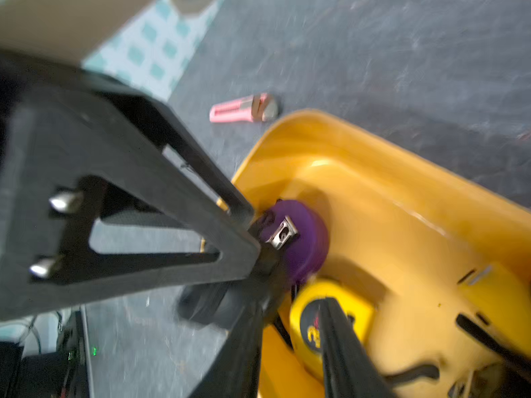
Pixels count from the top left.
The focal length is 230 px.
**is the shallow yellow-orange tub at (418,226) left of the jaws
Write 1 for yes and 0 for no.**
0

**Find the distance between the shallow yellow-orange tub and the camera. Answer in m. Reply in plain English.**
From the lens, the shallow yellow-orange tub is about 0.177 metres away.

